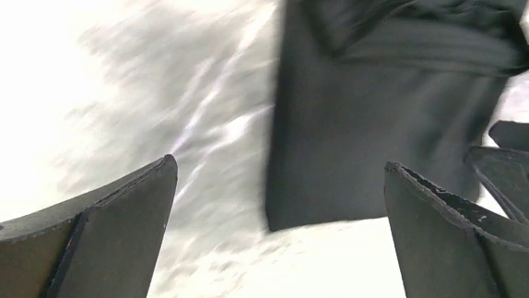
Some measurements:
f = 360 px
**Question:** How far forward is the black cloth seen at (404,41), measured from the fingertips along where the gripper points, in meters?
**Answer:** About 0.124 m.

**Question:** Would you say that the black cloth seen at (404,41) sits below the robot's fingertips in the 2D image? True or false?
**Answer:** False.

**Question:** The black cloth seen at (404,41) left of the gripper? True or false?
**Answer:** false

